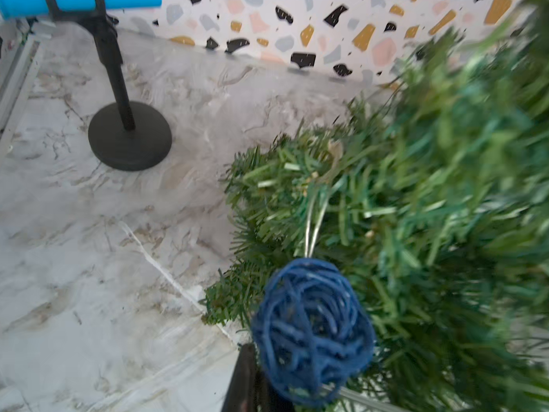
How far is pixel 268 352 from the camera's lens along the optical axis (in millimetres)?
71

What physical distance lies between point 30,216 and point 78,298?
0.116 metres

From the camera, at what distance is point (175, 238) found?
1.158 ft

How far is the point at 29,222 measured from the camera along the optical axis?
1.003 feet

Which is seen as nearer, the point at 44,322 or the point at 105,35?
the point at 105,35

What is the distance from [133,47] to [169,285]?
0.397 m

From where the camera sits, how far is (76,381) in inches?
10.47

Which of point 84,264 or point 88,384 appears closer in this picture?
point 88,384

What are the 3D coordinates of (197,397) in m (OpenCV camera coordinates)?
(-0.088, 0.205, 0.295)

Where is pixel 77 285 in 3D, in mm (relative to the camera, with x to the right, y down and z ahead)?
(-233, 88, 298)

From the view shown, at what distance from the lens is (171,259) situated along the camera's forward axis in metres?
0.341

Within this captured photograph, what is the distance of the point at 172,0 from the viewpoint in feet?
1.479

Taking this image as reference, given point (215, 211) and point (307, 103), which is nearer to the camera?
point (215, 211)

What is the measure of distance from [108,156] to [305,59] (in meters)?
0.439

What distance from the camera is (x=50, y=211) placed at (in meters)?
0.318

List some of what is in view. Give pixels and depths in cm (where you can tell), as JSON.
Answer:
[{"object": "blue woven ball", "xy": [314, 330]}, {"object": "black stand", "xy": [130, 135], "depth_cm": 37.2}]

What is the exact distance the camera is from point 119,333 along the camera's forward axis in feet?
0.963

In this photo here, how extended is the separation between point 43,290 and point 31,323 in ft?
0.108
